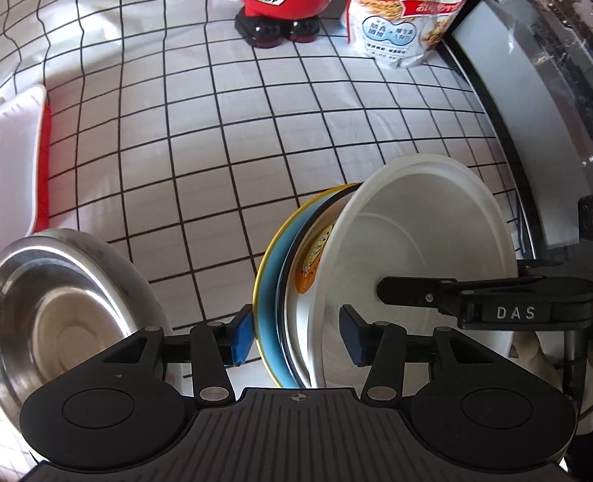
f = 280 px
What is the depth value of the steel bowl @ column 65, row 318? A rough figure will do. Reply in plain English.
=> It's about 167 mm away.
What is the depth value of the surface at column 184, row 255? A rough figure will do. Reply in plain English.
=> It's about 209 mm away.
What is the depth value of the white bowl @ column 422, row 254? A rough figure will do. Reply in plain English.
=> It's about 164 mm away.
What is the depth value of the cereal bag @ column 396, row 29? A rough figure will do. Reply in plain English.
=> It's about 219 mm away.
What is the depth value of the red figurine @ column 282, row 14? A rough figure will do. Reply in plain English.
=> It's about 204 mm away.
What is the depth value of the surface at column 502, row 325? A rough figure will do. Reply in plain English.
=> It's about 110 mm away.
